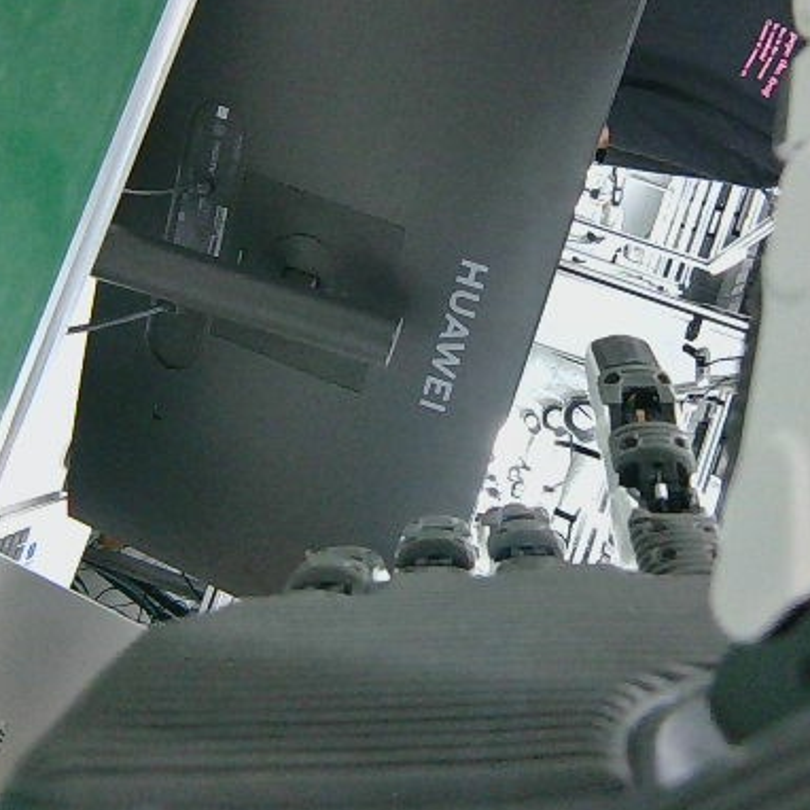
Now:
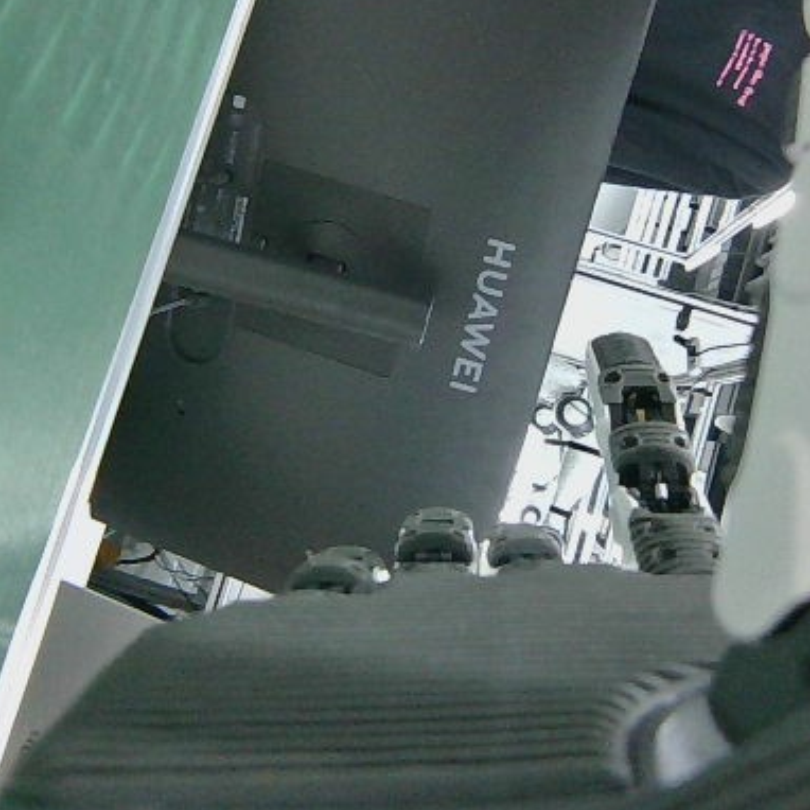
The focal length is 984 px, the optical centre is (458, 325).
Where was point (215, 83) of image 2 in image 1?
[128, 124]
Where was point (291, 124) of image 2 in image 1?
[271, 136]
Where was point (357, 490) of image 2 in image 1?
[327, 503]
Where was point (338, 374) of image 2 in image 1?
[311, 386]
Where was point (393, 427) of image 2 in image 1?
[363, 441]
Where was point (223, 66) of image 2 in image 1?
[138, 107]
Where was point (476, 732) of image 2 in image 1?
on the gripper
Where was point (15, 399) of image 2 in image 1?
out of view
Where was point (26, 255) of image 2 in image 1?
out of view
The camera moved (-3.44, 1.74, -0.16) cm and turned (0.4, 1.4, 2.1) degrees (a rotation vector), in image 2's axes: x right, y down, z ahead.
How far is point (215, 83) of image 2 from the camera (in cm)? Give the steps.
Same point in image 1: (128, 124)
Lens distortion: small
With the camera's turn undone = (128, 124) rotated by (-0.4, -1.4, -2.1) degrees = (94, 142)
Parallax in x = 94 - 215 = -121 px
Pixels from centre = 94 - 458 = -364 px
Depth = (focal length · move right - pixels from centre · move ahead) / parallax = (984 · (-3.44) - (-364) · (-0.16)) / (-121) = (-3384.96 - 58.24) / (-121) = -3443.2 / (-121) = 28.5 cm
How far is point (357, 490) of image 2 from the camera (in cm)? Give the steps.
Same point in image 1: (327, 503)
Lens distortion: small
With the camera's turn undone = (327, 503) rotated by (-0.4, -1.4, -2.1) degrees = (309, 516)
Parallax in x = 309 - 357 = -48 px
Pixels from centre = 309 - 458 = -149 px
Depth = (focal length · move right - pixels from centre · move ahead) / parallax = (984 · (-3.44) - (-149) · (-0.16)) / (-48) = (-3384.96 - 23.84) / (-48) = -3408.8 / (-48) = 71.0 cm
